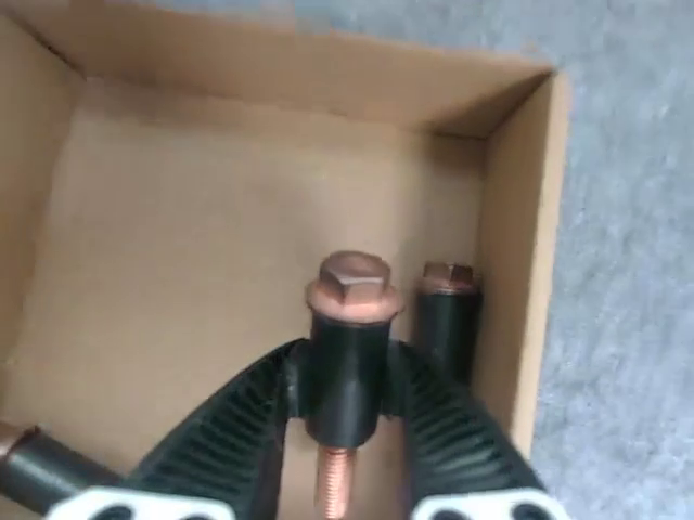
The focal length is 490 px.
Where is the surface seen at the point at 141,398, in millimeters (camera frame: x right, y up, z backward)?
(-70, -44, -159)

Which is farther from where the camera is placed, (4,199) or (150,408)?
(150,408)

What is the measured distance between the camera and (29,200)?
14.7 cm

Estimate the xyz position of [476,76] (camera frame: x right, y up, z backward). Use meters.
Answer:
(0.030, 0.047, -0.126)

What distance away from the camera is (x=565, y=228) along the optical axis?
0.166 metres

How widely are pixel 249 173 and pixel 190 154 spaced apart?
0.021m

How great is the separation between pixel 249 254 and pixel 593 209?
117 millimetres

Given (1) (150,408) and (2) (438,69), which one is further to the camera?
(1) (150,408)

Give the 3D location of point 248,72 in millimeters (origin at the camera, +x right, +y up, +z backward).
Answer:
(-32, 55, -142)

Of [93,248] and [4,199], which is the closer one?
[4,199]

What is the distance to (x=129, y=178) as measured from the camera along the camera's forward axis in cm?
16.6

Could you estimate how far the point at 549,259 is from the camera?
11.4 cm

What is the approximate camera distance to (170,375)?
0.159m

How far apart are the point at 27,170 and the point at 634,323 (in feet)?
0.641

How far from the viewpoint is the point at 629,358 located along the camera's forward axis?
16.2 centimetres

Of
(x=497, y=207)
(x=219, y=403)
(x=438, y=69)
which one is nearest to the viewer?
(x=219, y=403)

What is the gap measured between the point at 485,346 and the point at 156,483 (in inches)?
3.64

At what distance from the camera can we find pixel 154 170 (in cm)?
16.6

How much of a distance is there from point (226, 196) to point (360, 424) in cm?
9.2

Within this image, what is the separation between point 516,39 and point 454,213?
0.221 feet

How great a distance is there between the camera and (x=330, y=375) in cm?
10.7

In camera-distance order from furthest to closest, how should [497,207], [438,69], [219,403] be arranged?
1. [497,207]
2. [438,69]
3. [219,403]

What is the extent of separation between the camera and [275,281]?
16.3 centimetres
